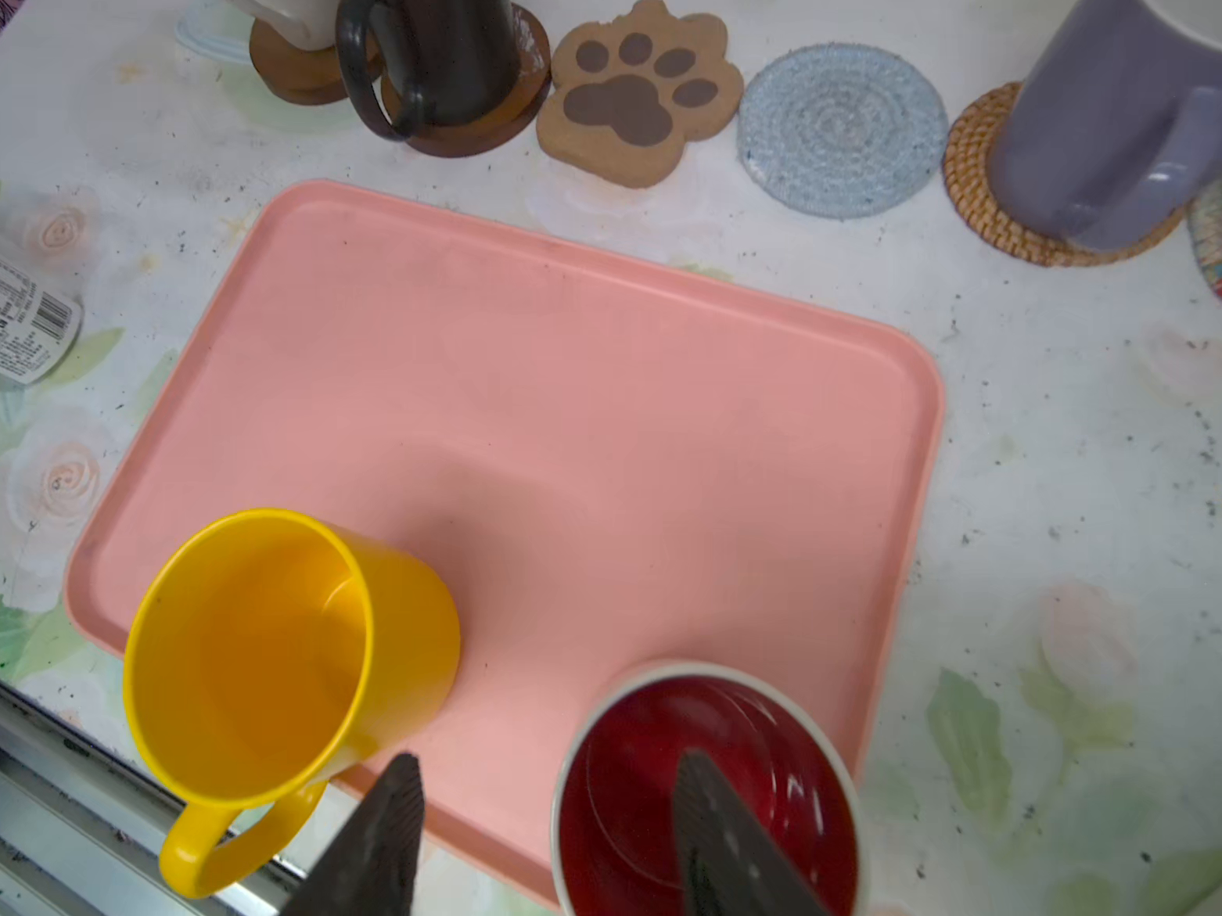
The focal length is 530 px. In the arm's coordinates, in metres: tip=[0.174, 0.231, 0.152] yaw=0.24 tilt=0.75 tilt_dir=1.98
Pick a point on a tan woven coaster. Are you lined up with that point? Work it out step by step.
Tan woven coaster: at (972, 135)
Spot straight below the gripper: (584, 721)
Error right in the image ≈ 0.197 m
Error up in the image ≈ 0.258 m
Image right, in the arm's axes = (cos(yaw), sin(yaw)) = (cos(0.24), sin(0.24)) = (0.971, 0.238)
Image up, in the arm's axes = (-sin(yaw), cos(yaw)) = (-0.238, 0.971)
Move = error right * image right + error up * image up = 0.197 * (0.971, 0.238) + 0.258 * (-0.238, 0.971) = (0.130, 0.297) m
Goal = tip + move = (0.174, 0.231) + (0.130, 0.297) = (0.304, 0.528) m
Length of the move = sqrt(0.130^2 + 0.297^2) = 0.324 m
Lined up (within 0.02 m)? 0.324 >= 0.02, so no
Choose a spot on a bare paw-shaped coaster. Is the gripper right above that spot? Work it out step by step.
Bare paw-shaped coaster: at (648, 84)
Spot straight below the gripper: (584, 721)
Error right in the image ≈ 0.033 m
Error up in the image ≈ 0.313 m
Image right, in the arm's axes = (cos(yaw), sin(yaw)) = (cos(0.24), sin(0.24)) = (0.971, 0.238)
Image up, in the arm's axes = (-sin(yaw), cos(yaw)) = (-0.238, 0.971)
Move = error right * image right + error up * image up = 0.033 * (0.971, 0.238) + 0.313 * (-0.238, 0.971) = (-0.042, 0.312) m
Goal = tip + move = (0.174, 0.231) + (-0.042, 0.312) = (0.132, 0.543) m
Length of the move = sqrt((-0.042)^2 + 0.312^2) = 0.315 m
Lined up (within 0.02 m)? 0.315 >= 0.02, so no
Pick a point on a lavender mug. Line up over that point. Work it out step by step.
Lavender mug: at (1169, 84)
Spot straight below the gripper: (584, 721)
Error right in the image ≈ 0.205 m
Error up in the image ≈ 0.197 m
Image right, in the arm's axes = (cos(yaw), sin(yaw)) = (cos(0.24), sin(0.24)) = (0.971, 0.238)
Image up, in the arm's axes = (-sin(yaw), cos(yaw)) = (-0.238, 0.971)
Move = error right * image right + error up * image up = 0.205 * (0.971, 0.238) + 0.197 * (-0.238, 0.971) = (0.152, 0.240) m
Goal = tip + move = (0.174, 0.231) + (0.152, 0.240) = (0.326, 0.471) m
Length of the move = sqrt(0.152^2 + 0.240^2) = 0.284 m
Lined up before the move (within 0.02 m)? 0.284 >= 0.02, so no
